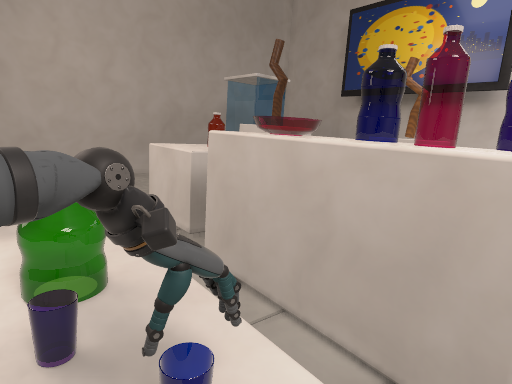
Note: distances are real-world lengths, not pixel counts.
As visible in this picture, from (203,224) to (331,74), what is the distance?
14.668 feet

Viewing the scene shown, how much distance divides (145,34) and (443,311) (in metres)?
5.229

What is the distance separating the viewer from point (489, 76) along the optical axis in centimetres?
371.4

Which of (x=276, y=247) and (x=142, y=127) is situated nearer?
(x=276, y=247)

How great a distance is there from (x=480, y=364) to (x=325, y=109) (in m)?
5.565

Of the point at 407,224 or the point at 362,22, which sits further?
the point at 362,22

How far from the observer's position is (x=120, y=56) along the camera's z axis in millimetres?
4723

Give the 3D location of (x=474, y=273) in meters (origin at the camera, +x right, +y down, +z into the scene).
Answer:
(0.586, 0.219, 0.883)

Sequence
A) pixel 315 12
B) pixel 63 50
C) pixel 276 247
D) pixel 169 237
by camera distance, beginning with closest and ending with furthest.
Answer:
pixel 169 237, pixel 276 247, pixel 63 50, pixel 315 12

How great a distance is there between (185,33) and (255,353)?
5.572 m

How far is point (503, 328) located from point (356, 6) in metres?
5.780

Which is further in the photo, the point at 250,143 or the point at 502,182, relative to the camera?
the point at 250,143

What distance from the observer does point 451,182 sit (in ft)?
2.992

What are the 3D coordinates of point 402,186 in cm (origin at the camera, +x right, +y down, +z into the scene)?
(45.5, -1.7, 102.2)

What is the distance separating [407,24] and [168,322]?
4.992 metres

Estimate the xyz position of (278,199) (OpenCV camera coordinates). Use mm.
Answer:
(100, 33, 1470)

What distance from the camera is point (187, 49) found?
209.53 inches

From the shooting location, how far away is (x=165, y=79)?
519.0 cm

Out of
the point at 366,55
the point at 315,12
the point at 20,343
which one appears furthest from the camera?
the point at 315,12

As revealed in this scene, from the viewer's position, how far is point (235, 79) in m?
4.526

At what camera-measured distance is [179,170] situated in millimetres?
2500

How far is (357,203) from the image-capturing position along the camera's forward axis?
115.2cm

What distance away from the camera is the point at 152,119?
203.90 inches
